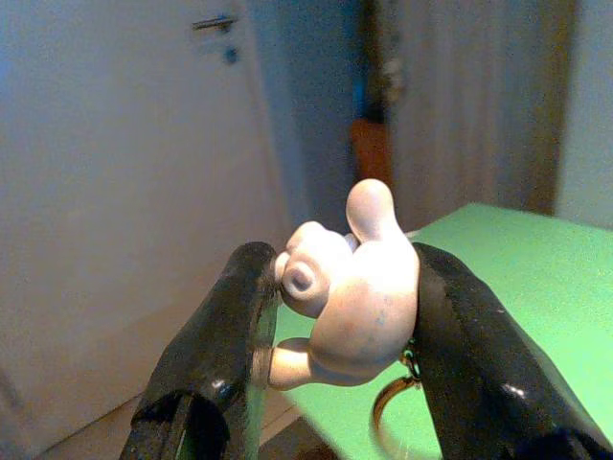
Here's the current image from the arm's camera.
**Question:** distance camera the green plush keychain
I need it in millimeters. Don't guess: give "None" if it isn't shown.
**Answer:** None

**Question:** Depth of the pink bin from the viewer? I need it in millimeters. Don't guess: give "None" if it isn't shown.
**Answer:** None

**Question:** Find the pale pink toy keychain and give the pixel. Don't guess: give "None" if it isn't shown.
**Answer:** [344, 287]

